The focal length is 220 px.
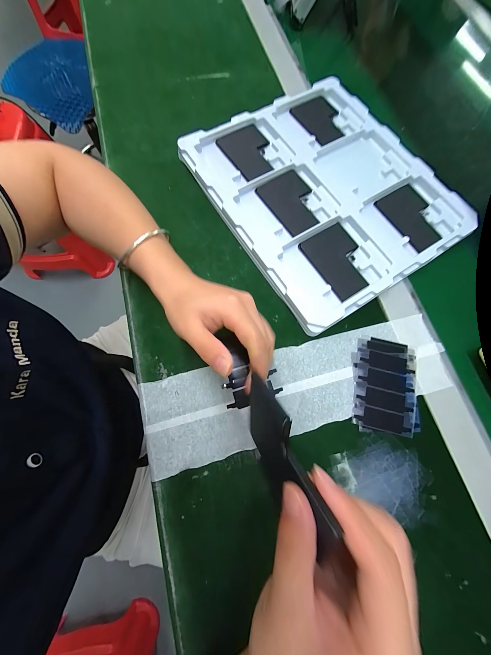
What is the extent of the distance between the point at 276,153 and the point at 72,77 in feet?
3.025

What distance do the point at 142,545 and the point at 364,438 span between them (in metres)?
0.419

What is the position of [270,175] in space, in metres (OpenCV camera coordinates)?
(0.033, -0.207, 0.304)

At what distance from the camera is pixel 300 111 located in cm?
36.1

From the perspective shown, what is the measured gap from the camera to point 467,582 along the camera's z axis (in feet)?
0.669

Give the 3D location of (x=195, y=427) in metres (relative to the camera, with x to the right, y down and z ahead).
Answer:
(-0.051, 0.102, 0.229)

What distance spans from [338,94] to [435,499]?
22.32 inches

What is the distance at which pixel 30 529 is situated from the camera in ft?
0.579

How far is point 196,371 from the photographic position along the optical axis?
0.243m

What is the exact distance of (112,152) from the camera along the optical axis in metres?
0.320

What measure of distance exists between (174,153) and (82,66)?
33.37 inches

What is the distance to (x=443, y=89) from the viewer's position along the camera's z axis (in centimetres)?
97.6

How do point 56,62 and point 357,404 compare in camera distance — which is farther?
point 56,62

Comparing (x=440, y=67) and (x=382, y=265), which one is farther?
(x=440, y=67)

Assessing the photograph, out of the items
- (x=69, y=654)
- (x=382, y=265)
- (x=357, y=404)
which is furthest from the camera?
(x=69, y=654)

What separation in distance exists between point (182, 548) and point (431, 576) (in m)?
0.230

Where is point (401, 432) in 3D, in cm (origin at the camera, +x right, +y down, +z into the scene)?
(16.6, 11.1, 23.7)

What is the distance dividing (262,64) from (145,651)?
1.429 meters

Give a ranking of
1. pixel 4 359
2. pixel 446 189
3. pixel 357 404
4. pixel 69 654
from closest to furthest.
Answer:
1. pixel 4 359
2. pixel 357 404
3. pixel 446 189
4. pixel 69 654

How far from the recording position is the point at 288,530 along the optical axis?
11.3cm

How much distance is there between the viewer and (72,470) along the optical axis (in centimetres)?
22.0

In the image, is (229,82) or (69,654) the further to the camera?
(69,654)

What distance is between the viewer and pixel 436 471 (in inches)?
9.02
